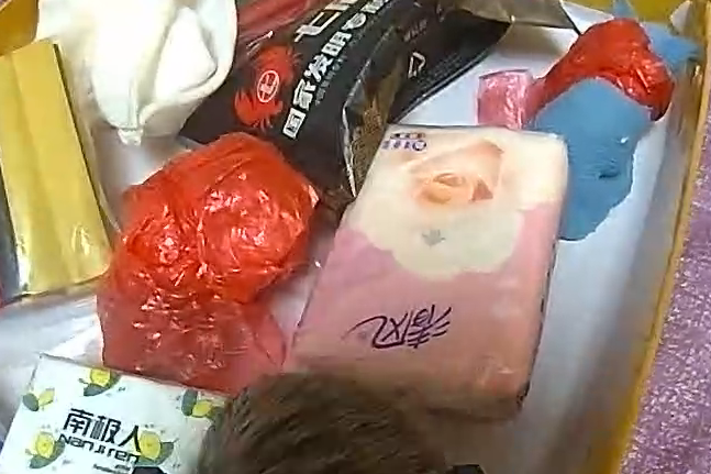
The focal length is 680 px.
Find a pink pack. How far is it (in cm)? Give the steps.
Position in the image: (435, 268)
Opposite edges: (340, 226), (548, 287)
Size in the image = √((548 − 340)² + (287 − 226)²) = 217 px
Actual size ≈ 5.3 cm
Distance = focal length × actual size ÷ size in the image = 680 × 5.3 ÷ 217 = 16.6 cm
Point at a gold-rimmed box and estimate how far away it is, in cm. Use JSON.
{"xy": [680, 204], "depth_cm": 14.9}
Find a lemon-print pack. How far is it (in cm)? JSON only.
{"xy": [86, 469], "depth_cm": 14.3}
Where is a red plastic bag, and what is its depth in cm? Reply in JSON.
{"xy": [206, 249], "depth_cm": 15.9}
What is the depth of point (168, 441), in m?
0.14
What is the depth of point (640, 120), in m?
0.17
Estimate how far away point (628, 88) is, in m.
0.17
